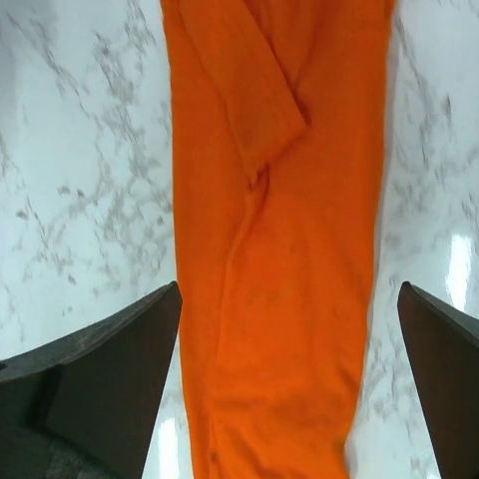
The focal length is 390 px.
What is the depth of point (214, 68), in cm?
31.0
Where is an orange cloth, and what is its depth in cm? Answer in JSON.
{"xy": [277, 80], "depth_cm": 29.2}
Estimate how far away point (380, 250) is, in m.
0.309
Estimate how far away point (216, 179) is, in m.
0.327
